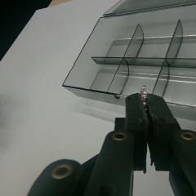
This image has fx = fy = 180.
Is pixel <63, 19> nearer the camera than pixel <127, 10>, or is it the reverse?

pixel <127, 10>

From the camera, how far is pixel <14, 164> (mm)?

298

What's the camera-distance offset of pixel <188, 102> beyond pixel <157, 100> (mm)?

81

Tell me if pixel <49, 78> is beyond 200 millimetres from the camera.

yes

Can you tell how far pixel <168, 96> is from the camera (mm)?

191

